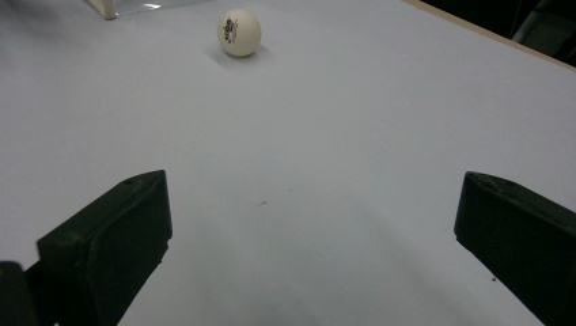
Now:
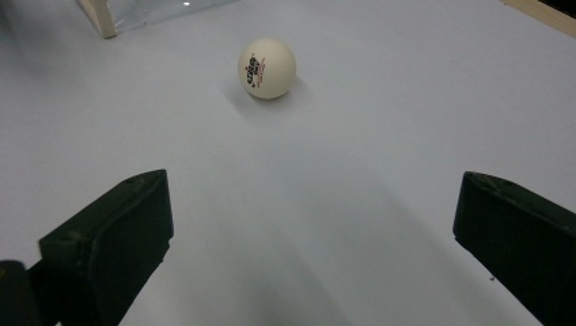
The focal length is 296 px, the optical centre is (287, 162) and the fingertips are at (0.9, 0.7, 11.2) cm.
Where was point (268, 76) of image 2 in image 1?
[240, 35]
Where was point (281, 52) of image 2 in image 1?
[250, 18]
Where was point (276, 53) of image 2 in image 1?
[246, 19]
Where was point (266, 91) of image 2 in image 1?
[240, 48]
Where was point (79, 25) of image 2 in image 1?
[83, 11]
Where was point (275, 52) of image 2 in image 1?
[245, 18]
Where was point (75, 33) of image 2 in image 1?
[79, 16]
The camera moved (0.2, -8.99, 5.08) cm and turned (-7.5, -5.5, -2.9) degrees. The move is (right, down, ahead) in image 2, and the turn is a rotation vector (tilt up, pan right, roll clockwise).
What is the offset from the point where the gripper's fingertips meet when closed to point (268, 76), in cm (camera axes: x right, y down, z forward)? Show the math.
Match in image 1: (240, 35)
Lens distortion: small
With the camera's turn undone = (240, 35) rotated by (7.5, 5.5, 2.9) degrees = (274, -14)
Disparity in y = -14 - 76 = -90 px
Pixels from centre = -14 - 162 = -176 px
Depth = (focal length * move down - pixels from centre * move ahead) / disparity = (296 * (-8.99) - (-176) * 5.08) / (-90) = (-2661.04 - (-894.08)) / (-90) = -1766.96 / (-90) = 19.6 cm
Right of the camera = (x - centre x) * depth / focal length = (268 - 287) * 19.6 / 296 = -1.3 cm
Down from the camera = (y - centre y) * depth / focal length = (76 - 162) * 19.6 / 296 = -5.7 cm
From the fingertips = (right, down, depth) - fingertips = (-1.3, -5.7, 19.6) - (0.9, 0.7, 11.2) = (-2.2, -6.4, 8.4) cm
Between the fingers? no
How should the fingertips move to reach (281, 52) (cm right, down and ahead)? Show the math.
Match in image 1: (250, 18)
Lens distortion: small
With the camera's turn undone = (250, 18) rotated by (7.5, 5.5, 2.9) degrees = (286, -33)
Disparity in y = -33 - 52 = -85 px
Pixels from centre = -33 - 162 = -195 px
Depth = (focal length * move down - pixels from centre * move ahead) / disparity = (296 * (-8.99) - (-195) * 5.08) / (-85) = (-2661.04 - (-990.6)) / (-85) = -1670.44 / (-85) = 19.7 cm
Right of the camera = (x - centre x) * depth / focal length = (281 - 287) * 19.7 / 296 = -0.4 cm
Down from the camera = (y - centre y) * depth / focal length = (52 - 162) * 19.7 / 296 = -7.3 cm
From the fingertips = (right, down, depth) - fingertips = (-0.4, -7.3, 19.7) - (0.9, 0.7, 11.2) = (-1.3, -8.0, 8.5) cm
Between the fingers? no
